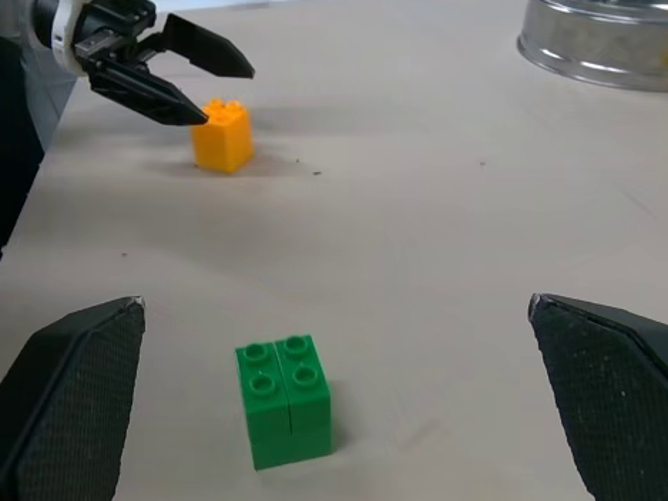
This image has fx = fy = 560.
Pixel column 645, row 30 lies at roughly 49 cm from the camera.
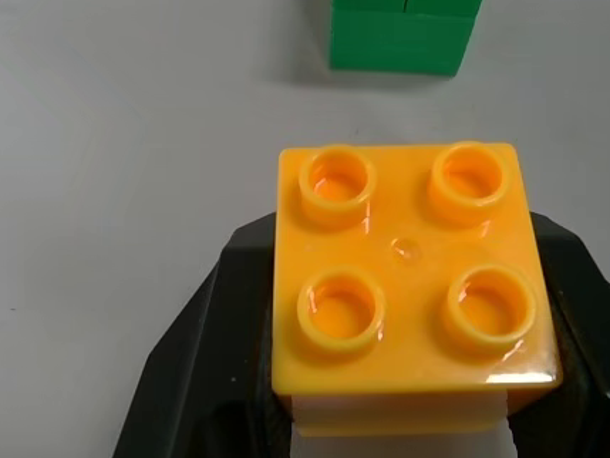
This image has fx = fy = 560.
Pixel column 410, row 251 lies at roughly 7 cm from the camera.
